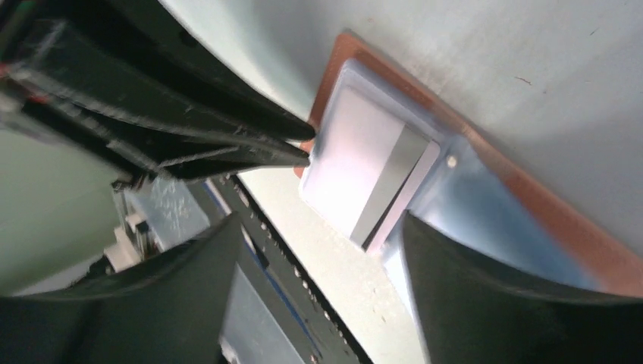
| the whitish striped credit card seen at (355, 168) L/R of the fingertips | right |
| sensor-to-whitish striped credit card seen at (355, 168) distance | 169 mm |
